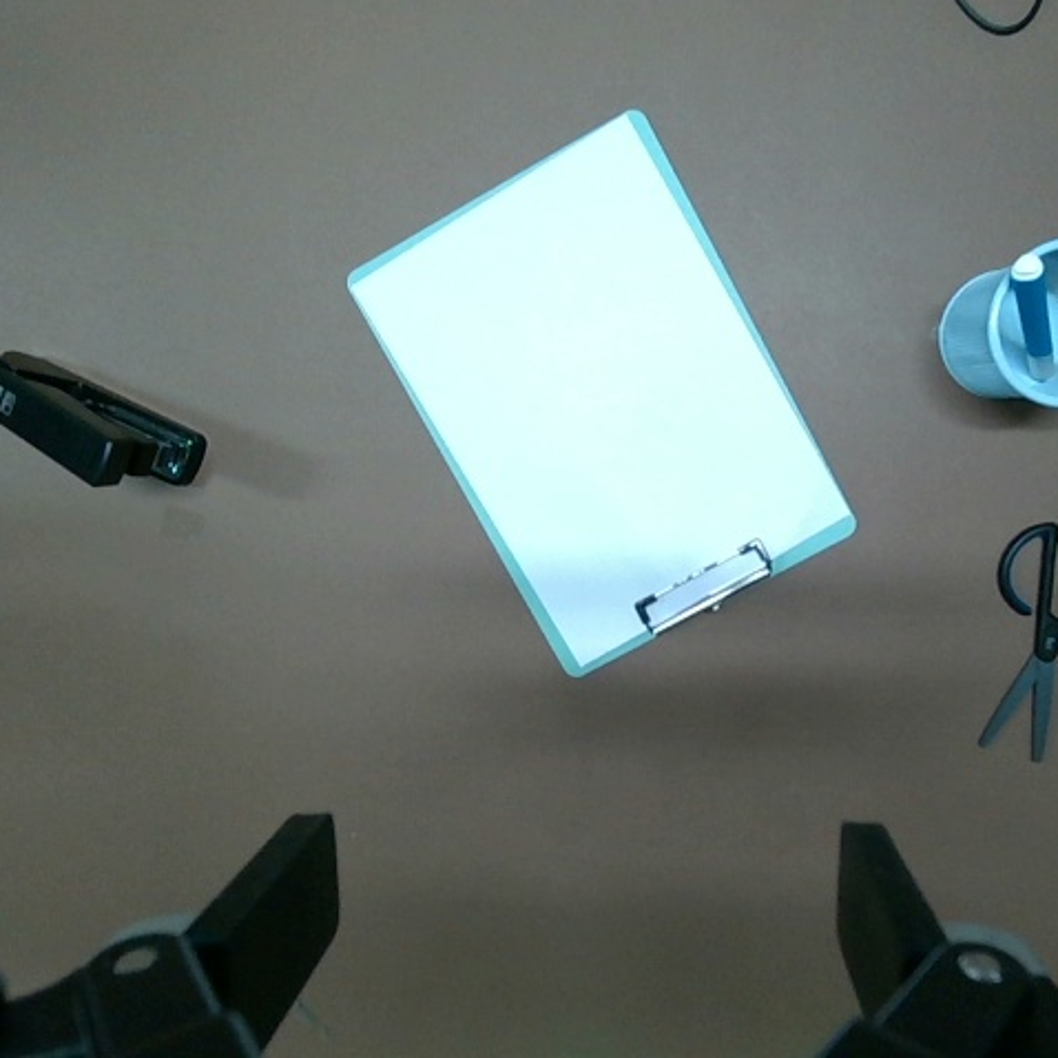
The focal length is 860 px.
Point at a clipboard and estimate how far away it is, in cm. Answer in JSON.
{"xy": [569, 339], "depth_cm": 56.2}
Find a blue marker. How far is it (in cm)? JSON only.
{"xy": [1028, 273], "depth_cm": 43.6}
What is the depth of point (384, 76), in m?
0.547
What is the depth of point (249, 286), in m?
0.568
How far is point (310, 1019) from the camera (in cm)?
63.4
